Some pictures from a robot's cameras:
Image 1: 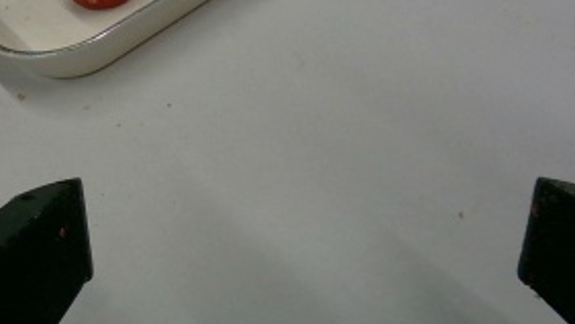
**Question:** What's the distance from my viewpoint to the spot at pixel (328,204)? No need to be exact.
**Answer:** The spot at pixel (328,204) lies at roughly 0.13m from the camera.

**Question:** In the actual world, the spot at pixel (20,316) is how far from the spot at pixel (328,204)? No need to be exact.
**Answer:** The vector from the spot at pixel (20,316) to the spot at pixel (328,204) has a length of 0.09m.

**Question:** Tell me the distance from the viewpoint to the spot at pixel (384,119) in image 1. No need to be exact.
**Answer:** In camera coordinates, the spot at pixel (384,119) in image 1 has a depth of 0.15m.

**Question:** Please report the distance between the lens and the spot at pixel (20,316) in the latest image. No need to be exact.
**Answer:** The spot at pixel (20,316) in the latest image has a depth from the camera of 0.06m.

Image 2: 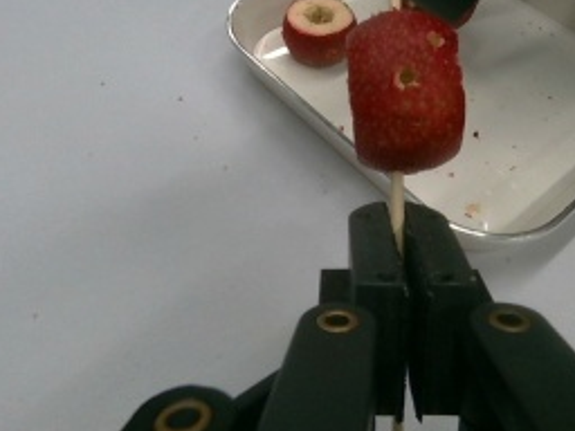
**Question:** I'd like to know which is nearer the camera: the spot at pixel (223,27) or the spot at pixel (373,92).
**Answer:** Measured from the camera, the closer of the spot at pixel (223,27) and the spot at pixel (373,92) is the spot at pixel (373,92).

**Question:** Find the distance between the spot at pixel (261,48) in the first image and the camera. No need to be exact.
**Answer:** The spot at pixel (261,48) in the first image lies at roughly 0.17m from the camera.

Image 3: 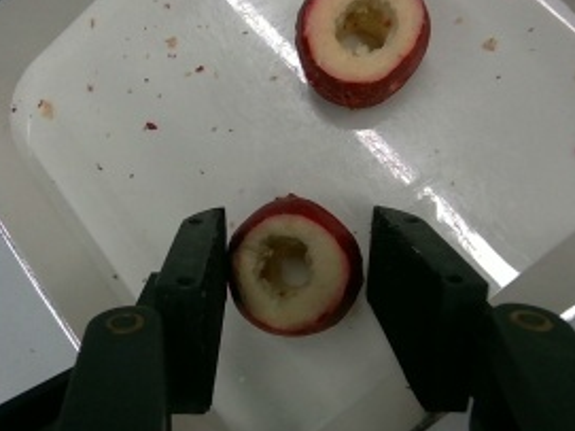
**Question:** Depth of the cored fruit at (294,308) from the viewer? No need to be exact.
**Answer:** In camera coordinates, the cored fruit at (294,308) has a depth of 0.10m.

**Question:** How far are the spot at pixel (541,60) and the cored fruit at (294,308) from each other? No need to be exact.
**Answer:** In the real scene, the spot at pixel (541,60) and the cored fruit at (294,308) are separated by 0.08m, point to point.

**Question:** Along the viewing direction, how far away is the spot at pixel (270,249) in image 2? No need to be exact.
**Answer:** From where the picture was taken, the spot at pixel (270,249) in image 2 is about 0.16m away.

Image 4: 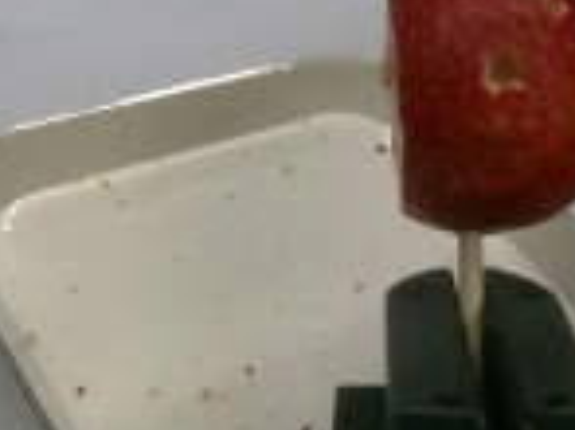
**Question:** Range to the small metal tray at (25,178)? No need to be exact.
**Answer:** The camera's distance to the small metal tray at (25,178) comes out to 0.23m.

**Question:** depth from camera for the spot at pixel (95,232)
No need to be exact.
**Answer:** The camera is separated from the spot at pixel (95,232) by 0.23m.

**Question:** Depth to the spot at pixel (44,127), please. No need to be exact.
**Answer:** The spot at pixel (44,127) appears at a camera distance of 0.23m.

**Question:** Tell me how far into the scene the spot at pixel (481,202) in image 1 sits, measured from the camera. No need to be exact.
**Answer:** The camera's distance to the spot at pixel (481,202) in image 1 comes out to 0.13m.

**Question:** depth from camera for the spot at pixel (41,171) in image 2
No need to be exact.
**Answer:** The distance from the camera to the spot at pixel (41,171) in image 2 is 0.18m.

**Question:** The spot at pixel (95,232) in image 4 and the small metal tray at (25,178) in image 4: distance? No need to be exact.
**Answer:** The estimated distance from the small metal tray at (25,178) in image 4 to the spot at pixel (95,232) in image 4 is 0.02m.

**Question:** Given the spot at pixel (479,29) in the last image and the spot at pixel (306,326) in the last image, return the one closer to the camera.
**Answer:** From the camera's viewpoint, the closer of the spot at pixel (479,29) in the last image and the spot at pixel (306,326) in the last image is the spot at pixel (479,29) in the last image.

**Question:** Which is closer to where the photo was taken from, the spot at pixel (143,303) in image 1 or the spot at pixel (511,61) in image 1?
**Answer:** Between the spot at pixel (143,303) in image 1 and the spot at pixel (511,61) in image 1, the lens is nearest to the spot at pixel (143,303) in image 1.

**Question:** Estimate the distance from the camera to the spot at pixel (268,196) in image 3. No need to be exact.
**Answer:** The spot at pixel (268,196) in image 3 has a depth from the camera of 0.12m.

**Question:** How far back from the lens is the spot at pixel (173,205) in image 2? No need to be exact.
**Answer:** The range from the camera to the spot at pixel (173,205) in image 2 is 0.17m.

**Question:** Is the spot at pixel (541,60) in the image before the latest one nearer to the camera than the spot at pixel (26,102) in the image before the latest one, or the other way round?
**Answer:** Measured from the camera, the closer of the spot at pixel (26,102) in the image before the latest one and the spot at pixel (541,60) in the image before the latest one is the spot at pixel (541,60) in the image before the latest one.

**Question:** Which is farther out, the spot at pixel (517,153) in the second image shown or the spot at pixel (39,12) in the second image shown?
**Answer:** Seen from the camera, of the spot at pixel (517,153) in the second image shown and the spot at pixel (39,12) in the second image shown the further one is the spot at pixel (39,12) in the second image shown.

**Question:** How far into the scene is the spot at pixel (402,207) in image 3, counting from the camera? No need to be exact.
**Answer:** Relative to the camera, the spot at pixel (402,207) in image 3 sits at a depth of 0.11m.

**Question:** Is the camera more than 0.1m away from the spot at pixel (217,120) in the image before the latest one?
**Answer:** Yep.

